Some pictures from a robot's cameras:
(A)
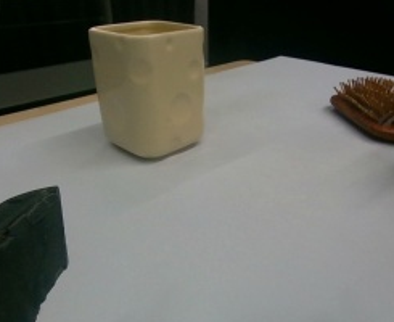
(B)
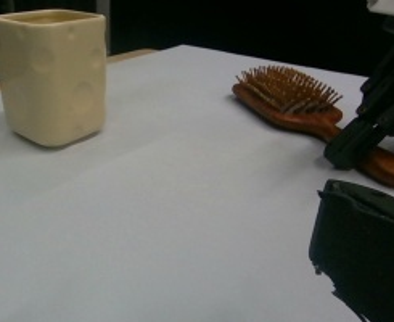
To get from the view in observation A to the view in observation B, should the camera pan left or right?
right
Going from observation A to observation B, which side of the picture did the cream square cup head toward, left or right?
left
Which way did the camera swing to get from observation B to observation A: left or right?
left
